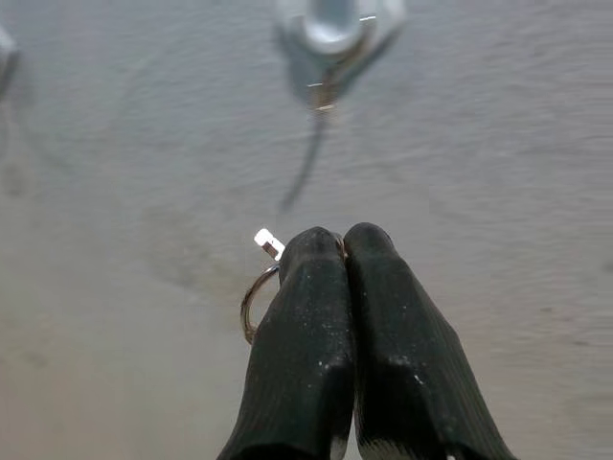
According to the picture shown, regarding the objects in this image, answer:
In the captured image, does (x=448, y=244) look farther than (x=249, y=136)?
No

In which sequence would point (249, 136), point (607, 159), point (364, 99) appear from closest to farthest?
point (607, 159) < point (364, 99) < point (249, 136)

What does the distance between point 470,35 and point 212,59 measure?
0.391 ft

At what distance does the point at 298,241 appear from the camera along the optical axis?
0.09m

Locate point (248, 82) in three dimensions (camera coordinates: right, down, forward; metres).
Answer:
(-0.028, -0.069, 0.189)

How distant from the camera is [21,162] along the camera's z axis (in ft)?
0.91

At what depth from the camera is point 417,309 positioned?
6.5 cm

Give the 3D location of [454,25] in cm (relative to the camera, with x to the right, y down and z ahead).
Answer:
(5.6, -7.5, 14.6)

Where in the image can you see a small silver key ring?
(251, 305)

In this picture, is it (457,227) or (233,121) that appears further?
(233,121)

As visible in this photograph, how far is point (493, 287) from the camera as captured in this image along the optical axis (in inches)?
6.71

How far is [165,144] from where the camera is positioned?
22.2 cm

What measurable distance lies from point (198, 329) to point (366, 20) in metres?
0.21

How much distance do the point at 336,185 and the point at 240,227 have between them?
62mm

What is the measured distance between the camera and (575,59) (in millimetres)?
134

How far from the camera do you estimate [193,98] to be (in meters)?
0.20

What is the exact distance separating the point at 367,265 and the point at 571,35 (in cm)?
12.1

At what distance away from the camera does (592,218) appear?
14.8 cm
